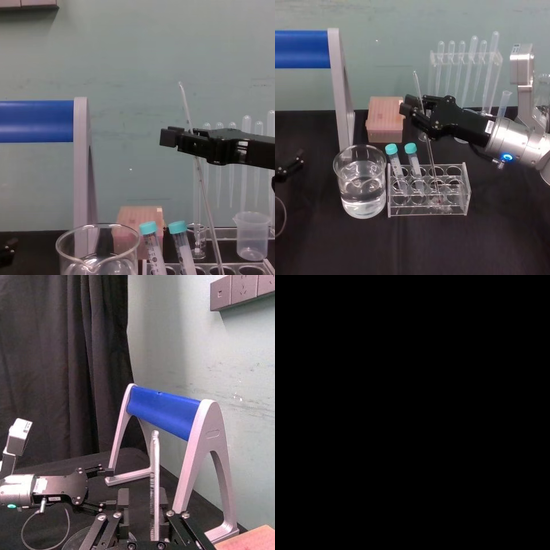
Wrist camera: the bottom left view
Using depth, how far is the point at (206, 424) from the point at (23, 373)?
About 1099 mm.
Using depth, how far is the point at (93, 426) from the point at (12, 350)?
About 575 mm.
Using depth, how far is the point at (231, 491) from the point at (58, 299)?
About 1098 mm.
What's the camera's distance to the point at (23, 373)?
About 1160 mm.
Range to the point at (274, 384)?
About 636 mm.
